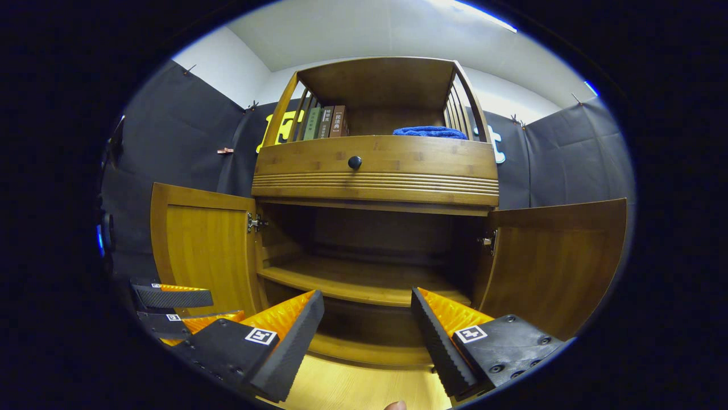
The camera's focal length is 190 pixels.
**delta depth the folded blue cloth located at (429, 132) vs the round dark knob located at (355, 163) (centimetres)? Roughly is fine.**
The additional distance from the camera to the folded blue cloth located at (429, 132), beyond the round dark knob located at (355, 163), is 7 cm.

**Along the viewing direction, how far away is the point at (399, 261) (centimetres)? Roughly is fine.**
Looking through the camera, the point at (399, 261) is about 66 cm away.

**Is it the point at (268, 130) or the point at (327, 196) that's farther from the camera?**
Seen from the camera, of the point at (268, 130) and the point at (327, 196) the further one is the point at (268, 130).

**what depth is the point at (480, 146) at
Use centimetres. Roughly is fine.**
The point at (480, 146) has a depth from the camera of 29 cm.

**Give the depth of the point at (317, 119) relative to the camera. Use centimetres. Roughly is fine.**
From the lens, the point at (317, 119) is about 59 cm away.

**Not the pixel distance, the real one: how far is the point at (460, 299) from the point at (268, 130) (centimetres)? Roughly is fine.**
The point at (460, 299) and the point at (268, 130) sit about 68 cm from each other.

**Based on this photo, what's the distance between the folded blue cloth located at (429, 132) and the round dark knob located at (355, 163) (centimetres)? Roughly is fine.**
In the real scene, the folded blue cloth located at (429, 132) and the round dark knob located at (355, 163) are separated by 22 cm, point to point.

